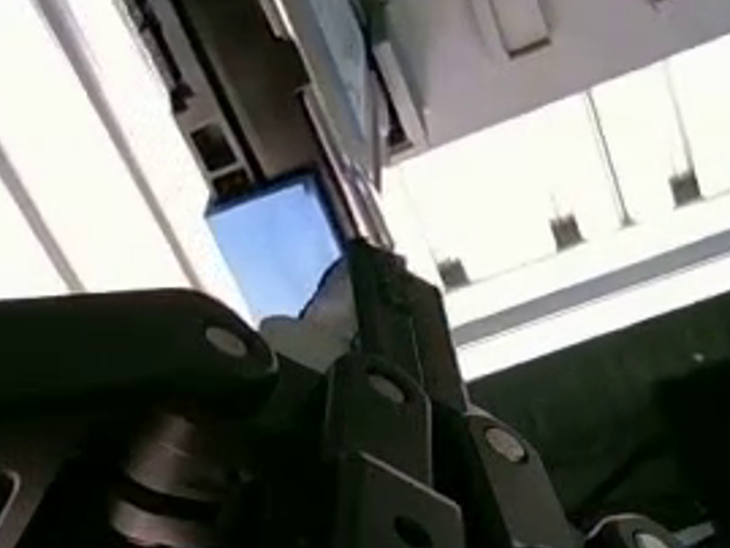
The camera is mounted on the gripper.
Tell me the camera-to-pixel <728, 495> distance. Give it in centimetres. 116.5 centimeters
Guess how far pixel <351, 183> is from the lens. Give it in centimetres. 19.1 centimeters
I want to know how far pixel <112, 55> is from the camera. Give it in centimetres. 33.3 centimeters
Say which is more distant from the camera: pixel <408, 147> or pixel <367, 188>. pixel <408, 147>
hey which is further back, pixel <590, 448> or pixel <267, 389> pixel <590, 448>
